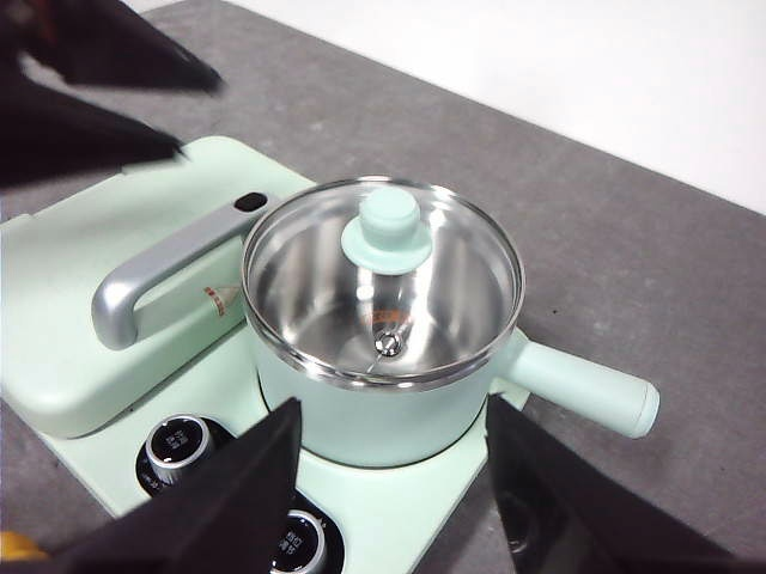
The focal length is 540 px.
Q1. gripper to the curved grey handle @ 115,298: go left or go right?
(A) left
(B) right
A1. (A) left

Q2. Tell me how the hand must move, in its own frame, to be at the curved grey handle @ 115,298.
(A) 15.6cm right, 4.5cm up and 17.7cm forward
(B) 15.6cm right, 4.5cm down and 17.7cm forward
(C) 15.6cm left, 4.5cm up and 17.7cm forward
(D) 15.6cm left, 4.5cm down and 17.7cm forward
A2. (D) 15.6cm left, 4.5cm down and 17.7cm forward

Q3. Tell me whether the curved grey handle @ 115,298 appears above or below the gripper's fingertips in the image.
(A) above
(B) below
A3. (A) above

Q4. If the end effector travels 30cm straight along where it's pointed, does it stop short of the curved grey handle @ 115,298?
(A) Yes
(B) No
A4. (B) No

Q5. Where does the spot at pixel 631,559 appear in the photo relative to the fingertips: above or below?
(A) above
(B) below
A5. (B) below

